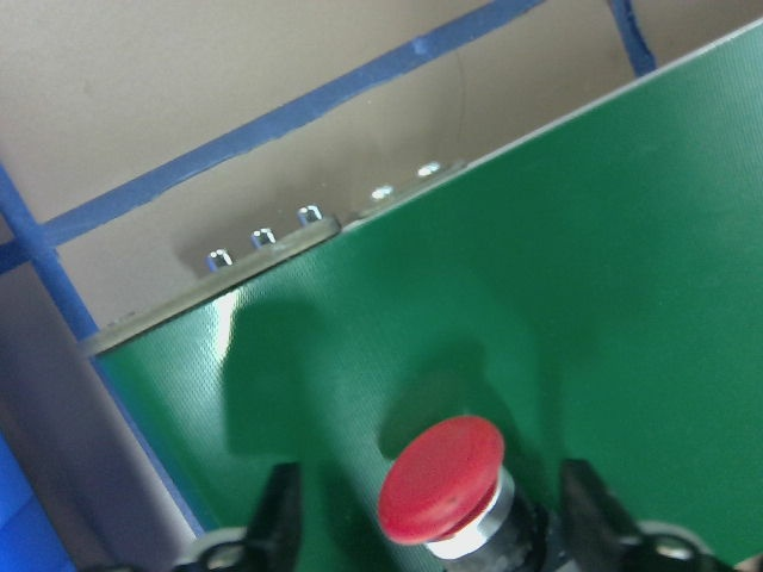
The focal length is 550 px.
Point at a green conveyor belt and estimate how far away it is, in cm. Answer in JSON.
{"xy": [565, 294], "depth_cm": 16.1}
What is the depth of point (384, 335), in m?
0.16
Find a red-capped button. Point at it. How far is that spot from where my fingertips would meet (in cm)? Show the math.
Where the fingertips would meet: pixel (427, 486), depth ≈ 16.0 cm
Red-capped button: pixel (441, 482), depth ≈ 15.0 cm
Ahead = object depth - fingertip depth = 15.0 - 16.0 = -1.0 cm
Right of the fingertips ≈ 0.3 cm
Down from the fingertips ≈ -0.5 cm
Total distance = sqrt(ahead^2 + right^2 + down^2) = sqrt((-1.0)^2 + 0.3^2 + (-0.5)^2) = 1.2 cm
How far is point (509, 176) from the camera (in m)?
0.15
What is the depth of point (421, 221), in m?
0.15
